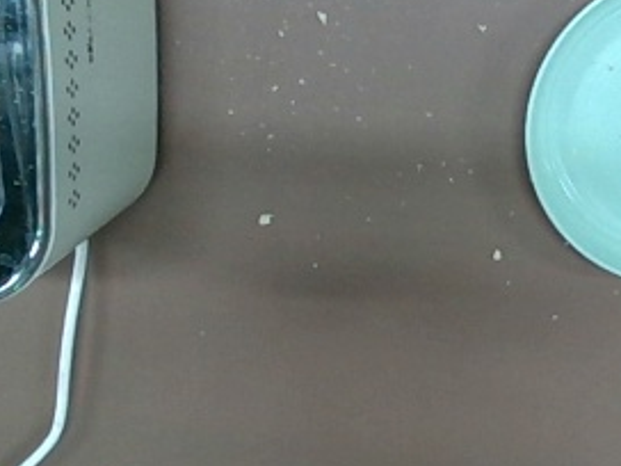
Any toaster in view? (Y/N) Y
